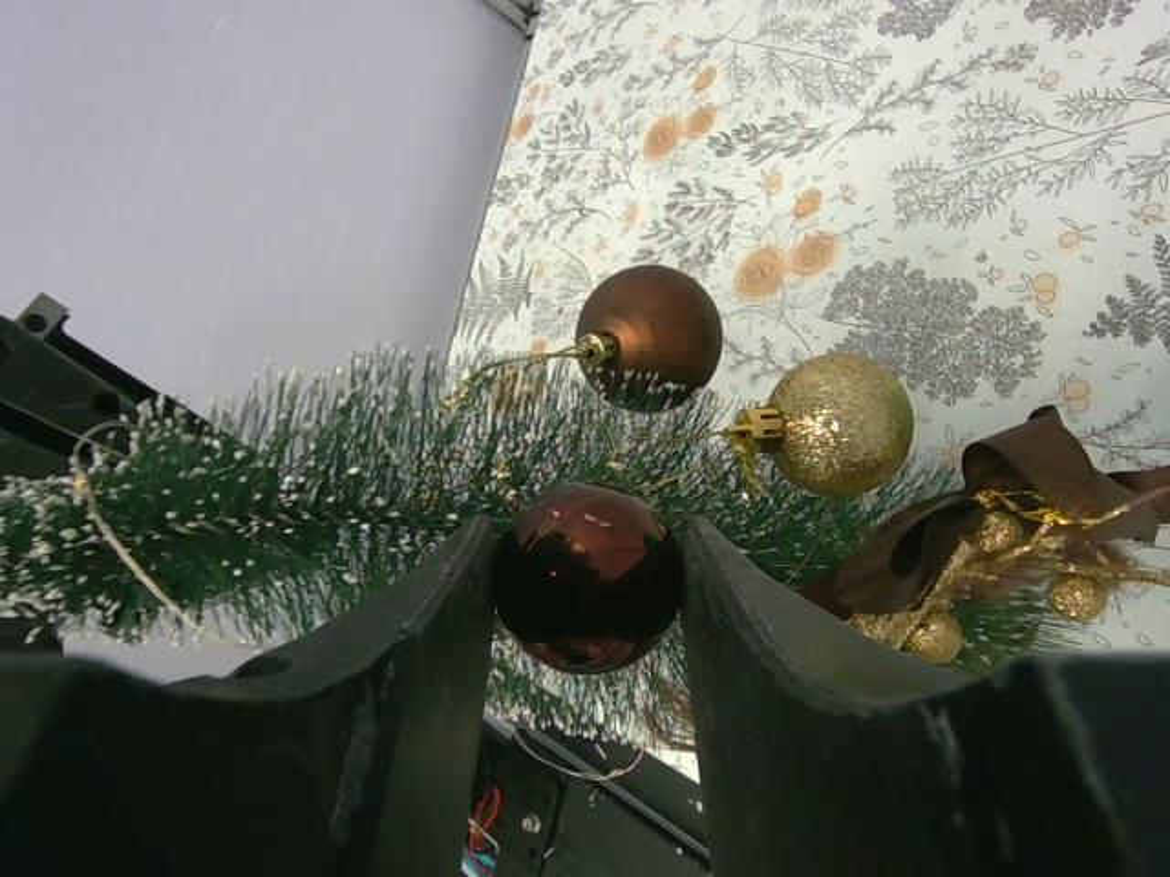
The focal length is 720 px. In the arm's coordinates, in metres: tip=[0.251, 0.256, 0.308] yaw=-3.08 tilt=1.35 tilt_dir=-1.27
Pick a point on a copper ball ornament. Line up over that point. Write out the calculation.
Copper ball ornament: at (587, 565)
Going straight down, the gripper lands at: (793, 586)
Error right in the image ≈ 0.016 m (measured parallel to the ground, though from here the point appears left of the landing spot)
Error up in the image ≈ -0.010 m (measured parallel to the ground, though from here the point appears above the landing spot)
Image right, in the arm's axes = (cos(yaw), sin(yaw)) = (cos(-3.08), sin(-3.08)) = (-0.998, -0.062)
Image up, in the arm's axes = (-sin(yaw), cos(yaw)) = (0.062, -0.998)
Move = error right · image right + error up · image up = 0.016 · (-0.998, -0.062) + (-0.010) · (0.062, -0.998) = (-0.017, 0.009) m
Target = tip + move = (0.251, 0.256) + (-0.017, 0.009) = (0.234, 0.265) m
Length of the move = √((-0.017)² + 0.009²) = 0.019 m
Lined up to begin with (within 0.02 m)? 0.019 < 0.02, so yes
